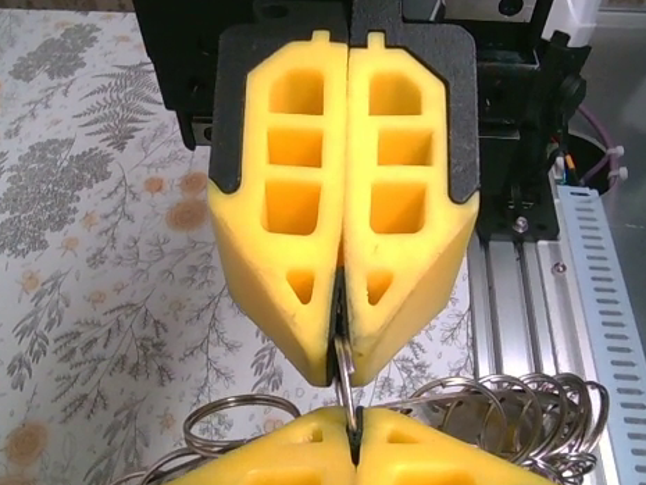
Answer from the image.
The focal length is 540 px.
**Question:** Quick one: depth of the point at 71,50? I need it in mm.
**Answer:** 680 millimetres

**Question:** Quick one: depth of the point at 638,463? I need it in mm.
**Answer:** 354 millimetres

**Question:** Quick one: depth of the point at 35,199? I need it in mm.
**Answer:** 528 millimetres

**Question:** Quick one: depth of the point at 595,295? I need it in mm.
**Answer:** 434 millimetres

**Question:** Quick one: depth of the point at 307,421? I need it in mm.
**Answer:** 84 millimetres

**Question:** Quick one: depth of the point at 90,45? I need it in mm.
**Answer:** 687 millimetres

